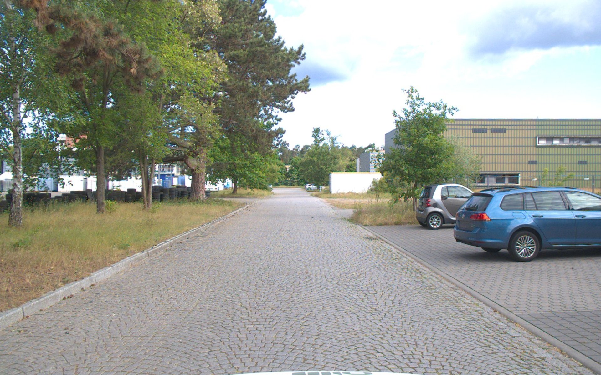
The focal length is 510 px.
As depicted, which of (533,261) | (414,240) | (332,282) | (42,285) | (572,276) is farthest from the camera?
(414,240)

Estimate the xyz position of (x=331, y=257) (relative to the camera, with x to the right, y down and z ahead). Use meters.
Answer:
(0.56, 1.52, 10.95)

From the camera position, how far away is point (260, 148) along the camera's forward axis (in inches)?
1553

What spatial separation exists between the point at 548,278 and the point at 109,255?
8153mm

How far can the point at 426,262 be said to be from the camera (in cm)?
1097

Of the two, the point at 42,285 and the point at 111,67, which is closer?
the point at 42,285

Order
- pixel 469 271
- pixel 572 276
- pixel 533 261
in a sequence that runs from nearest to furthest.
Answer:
pixel 572 276, pixel 469 271, pixel 533 261

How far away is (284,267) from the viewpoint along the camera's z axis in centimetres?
941

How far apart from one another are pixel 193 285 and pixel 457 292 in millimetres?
4104

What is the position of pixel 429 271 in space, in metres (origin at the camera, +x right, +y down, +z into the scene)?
(2.36, 1.59, 9.63)

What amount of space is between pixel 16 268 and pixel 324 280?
4.86 metres

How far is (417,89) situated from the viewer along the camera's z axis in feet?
73.2

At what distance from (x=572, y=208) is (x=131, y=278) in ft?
29.2

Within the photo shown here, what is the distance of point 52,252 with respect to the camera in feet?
28.8

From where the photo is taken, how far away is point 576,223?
1058cm

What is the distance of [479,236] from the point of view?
10669 mm

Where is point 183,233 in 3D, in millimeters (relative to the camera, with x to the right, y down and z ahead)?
(-3789, 1469, 15707)

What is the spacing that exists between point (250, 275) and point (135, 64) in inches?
162

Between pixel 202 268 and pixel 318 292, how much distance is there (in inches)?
124

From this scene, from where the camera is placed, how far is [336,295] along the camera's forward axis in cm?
711

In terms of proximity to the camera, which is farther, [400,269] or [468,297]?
[400,269]

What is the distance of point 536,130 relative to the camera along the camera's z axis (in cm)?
7401

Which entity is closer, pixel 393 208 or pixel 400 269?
pixel 400 269
